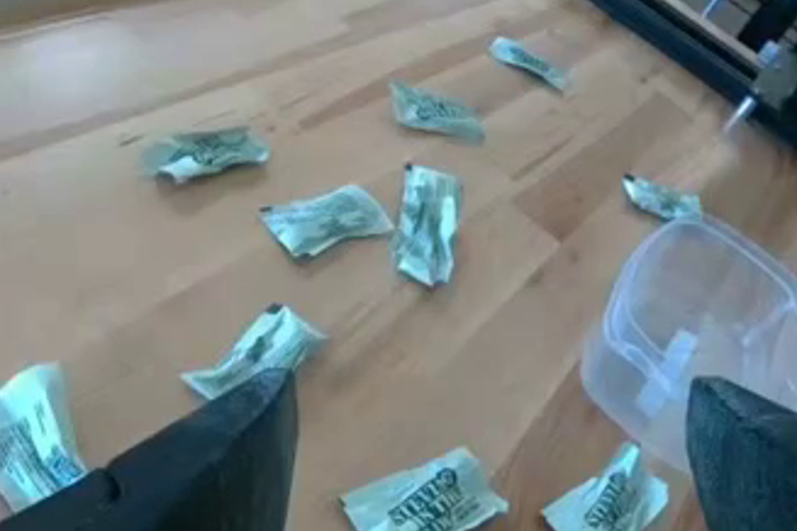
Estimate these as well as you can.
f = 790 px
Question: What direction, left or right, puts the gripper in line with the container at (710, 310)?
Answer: right

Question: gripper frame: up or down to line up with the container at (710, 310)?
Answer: down

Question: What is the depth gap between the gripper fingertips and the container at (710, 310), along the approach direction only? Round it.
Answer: approx. 29 centimeters

